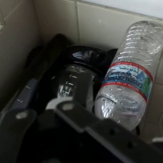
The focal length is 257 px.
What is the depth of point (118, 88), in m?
0.308
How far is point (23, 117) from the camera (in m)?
0.105
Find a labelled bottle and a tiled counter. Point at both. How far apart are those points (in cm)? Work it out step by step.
Labelled bottle: pixel (127, 76), depth ≈ 32.1 cm
Tiled counter: pixel (103, 16), depth ≈ 42.3 cm
Offset across the image ≈ 9.5 cm
Depth offset = 42.3 - 32.1 = 10.2 cm
Straight-line distance = √(offset across the image² + depth offset²) = √(9.5² + 10.2²) = 13.9 cm
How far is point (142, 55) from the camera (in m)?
0.351
